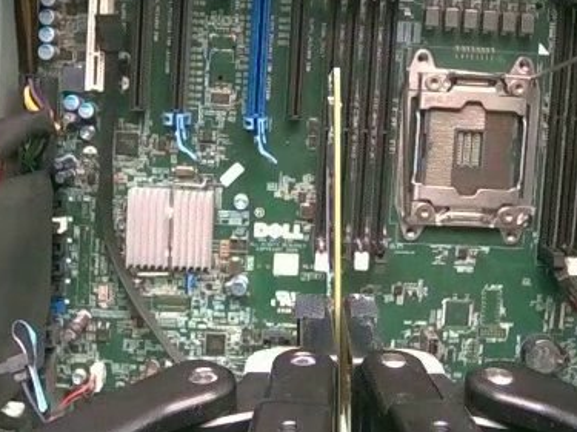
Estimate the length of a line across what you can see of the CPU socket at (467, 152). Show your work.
Physical span: about 8.4 cm
Opposite edges: (464, 226), (471, 71)
Span in the image = sqrt((471 - 464)^2 + (226 - 71)^2) = 155 px
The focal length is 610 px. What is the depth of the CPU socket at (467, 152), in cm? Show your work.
Depth = focal length * physical span / span in the image = 610 * 8.4 / 155 = 33.1 cm
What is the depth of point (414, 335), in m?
0.335
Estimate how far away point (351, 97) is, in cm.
32.4
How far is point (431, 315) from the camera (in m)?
0.336
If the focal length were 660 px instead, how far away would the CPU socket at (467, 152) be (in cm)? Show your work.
Depth = focal length * physical span / span in the image = 660 * 8.4 / 155 = 35.8 cm
